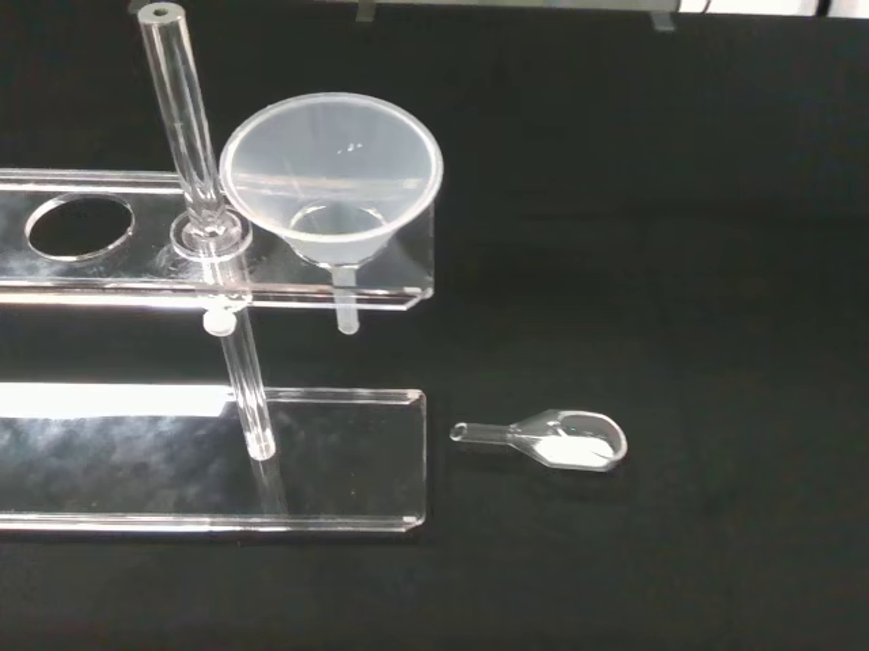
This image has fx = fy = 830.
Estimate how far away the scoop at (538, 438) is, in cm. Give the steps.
True size ≈ 10.8 cm
Edges: (450, 433), (626, 443)
Size in the image = √((626 - 450)² + (443 - 433)²) = 176 px
Distance = focal length × true size / size in the image = 830 × 10.8 / 176 = 50.9 cm
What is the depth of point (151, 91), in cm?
75.6
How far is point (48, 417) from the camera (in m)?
0.518
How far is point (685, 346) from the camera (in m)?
0.580
